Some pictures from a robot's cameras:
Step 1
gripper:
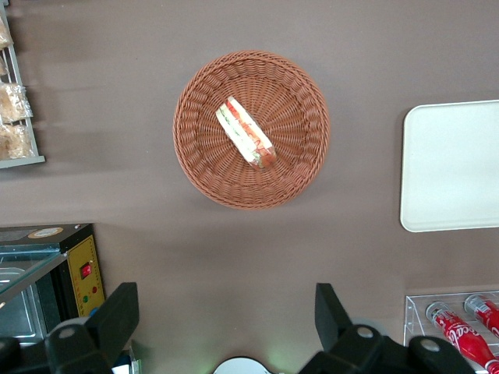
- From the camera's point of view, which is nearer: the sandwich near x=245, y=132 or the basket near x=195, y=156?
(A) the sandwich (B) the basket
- (A) the sandwich
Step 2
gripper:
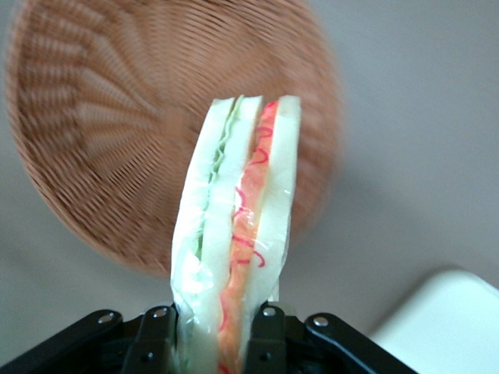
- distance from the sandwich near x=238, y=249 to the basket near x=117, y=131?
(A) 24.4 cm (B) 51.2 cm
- (A) 24.4 cm
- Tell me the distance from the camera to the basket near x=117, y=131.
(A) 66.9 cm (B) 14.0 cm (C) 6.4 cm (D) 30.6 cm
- (D) 30.6 cm
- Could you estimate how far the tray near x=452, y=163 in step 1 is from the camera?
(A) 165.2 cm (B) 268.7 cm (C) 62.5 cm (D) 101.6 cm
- (C) 62.5 cm
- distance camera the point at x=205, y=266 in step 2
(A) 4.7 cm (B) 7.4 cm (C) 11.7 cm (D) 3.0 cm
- (C) 11.7 cm
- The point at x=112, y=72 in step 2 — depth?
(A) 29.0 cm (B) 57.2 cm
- (A) 29.0 cm
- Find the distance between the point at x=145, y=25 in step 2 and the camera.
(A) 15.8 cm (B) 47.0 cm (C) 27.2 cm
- (C) 27.2 cm
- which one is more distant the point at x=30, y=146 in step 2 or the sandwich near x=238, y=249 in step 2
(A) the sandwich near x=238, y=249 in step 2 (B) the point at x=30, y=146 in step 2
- (B) the point at x=30, y=146 in step 2
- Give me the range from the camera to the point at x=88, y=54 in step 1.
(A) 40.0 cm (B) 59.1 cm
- (B) 59.1 cm
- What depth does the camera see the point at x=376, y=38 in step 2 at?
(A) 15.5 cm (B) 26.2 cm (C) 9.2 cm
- (B) 26.2 cm
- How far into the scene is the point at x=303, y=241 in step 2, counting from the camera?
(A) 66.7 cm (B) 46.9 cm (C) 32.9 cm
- (C) 32.9 cm
